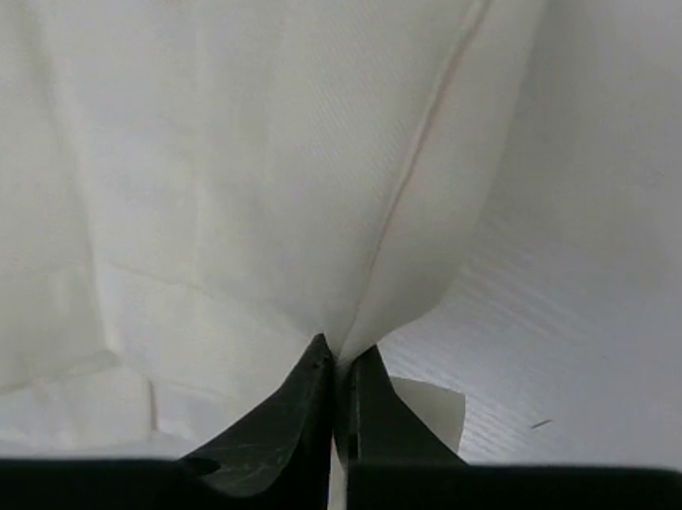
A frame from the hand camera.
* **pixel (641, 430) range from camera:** 0.231 m
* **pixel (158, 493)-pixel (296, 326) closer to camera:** pixel (158, 493)
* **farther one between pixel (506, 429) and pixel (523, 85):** pixel (506, 429)
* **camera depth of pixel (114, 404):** 0.226 m
